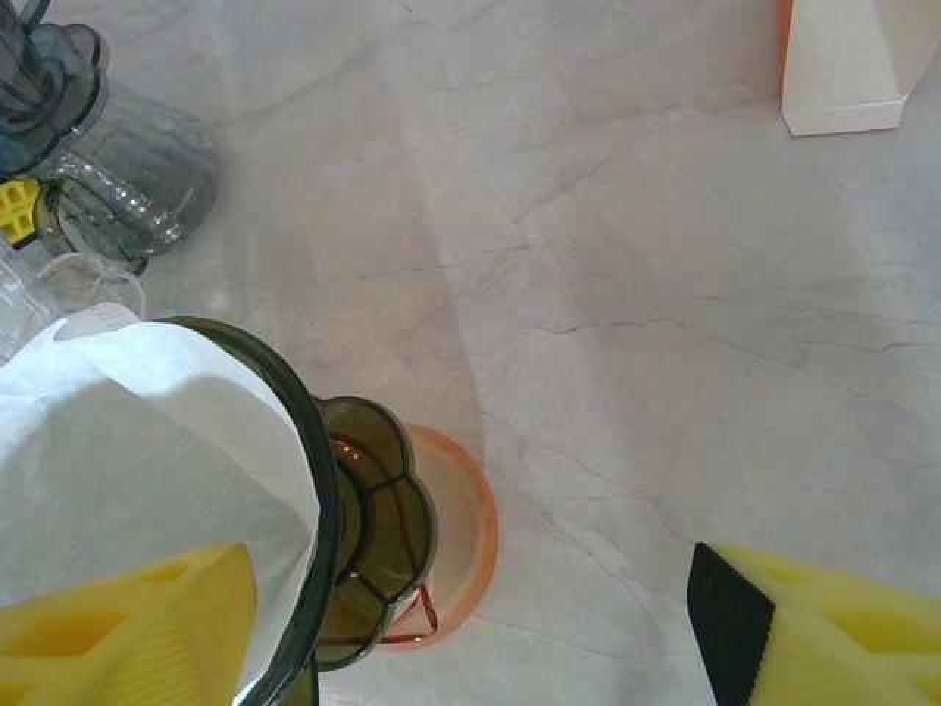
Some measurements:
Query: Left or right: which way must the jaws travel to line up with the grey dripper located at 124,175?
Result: left
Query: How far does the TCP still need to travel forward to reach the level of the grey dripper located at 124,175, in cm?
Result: 26.8 cm
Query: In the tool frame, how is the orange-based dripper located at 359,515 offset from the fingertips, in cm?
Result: left: 3.8 cm, down: 6.5 cm and forward: 8.6 cm
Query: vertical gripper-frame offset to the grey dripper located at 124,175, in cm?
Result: up: 2.0 cm
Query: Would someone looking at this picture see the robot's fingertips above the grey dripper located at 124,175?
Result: no
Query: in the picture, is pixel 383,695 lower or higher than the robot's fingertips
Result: lower
